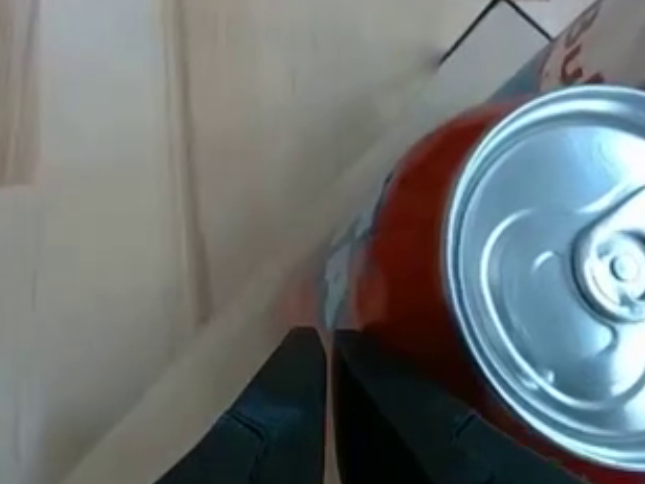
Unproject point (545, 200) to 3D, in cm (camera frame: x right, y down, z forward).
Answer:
(3.1, -0.6, 9.9)

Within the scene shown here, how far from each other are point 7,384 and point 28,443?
2.1 centimetres

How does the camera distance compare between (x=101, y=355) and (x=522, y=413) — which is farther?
(x=101, y=355)

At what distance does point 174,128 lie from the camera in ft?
0.855

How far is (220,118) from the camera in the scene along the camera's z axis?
266mm

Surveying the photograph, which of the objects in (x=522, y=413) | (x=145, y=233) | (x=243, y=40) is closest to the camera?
(x=522, y=413)

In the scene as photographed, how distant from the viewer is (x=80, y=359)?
23.4 cm

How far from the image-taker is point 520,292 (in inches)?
3.75

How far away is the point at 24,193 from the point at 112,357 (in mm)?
68

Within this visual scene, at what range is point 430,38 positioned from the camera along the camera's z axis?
0.968ft

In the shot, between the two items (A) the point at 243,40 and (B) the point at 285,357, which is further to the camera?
(A) the point at 243,40

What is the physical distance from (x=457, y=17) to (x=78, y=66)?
16.1 cm

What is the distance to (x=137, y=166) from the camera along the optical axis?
10.00 inches

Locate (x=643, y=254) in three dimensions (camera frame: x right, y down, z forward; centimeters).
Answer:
(4.6, 0.2, 10.1)

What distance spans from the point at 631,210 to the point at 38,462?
20.3 cm

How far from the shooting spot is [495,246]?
9.6 centimetres

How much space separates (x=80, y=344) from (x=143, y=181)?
0.064m

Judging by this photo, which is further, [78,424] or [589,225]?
[78,424]

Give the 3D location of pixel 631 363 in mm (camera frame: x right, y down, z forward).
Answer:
(42, 17, 96)

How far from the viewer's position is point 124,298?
0.242 meters

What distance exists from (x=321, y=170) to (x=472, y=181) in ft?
0.572

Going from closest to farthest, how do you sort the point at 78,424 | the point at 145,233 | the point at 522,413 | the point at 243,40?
the point at 522,413 → the point at 78,424 → the point at 145,233 → the point at 243,40

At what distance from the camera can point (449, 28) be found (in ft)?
0.979
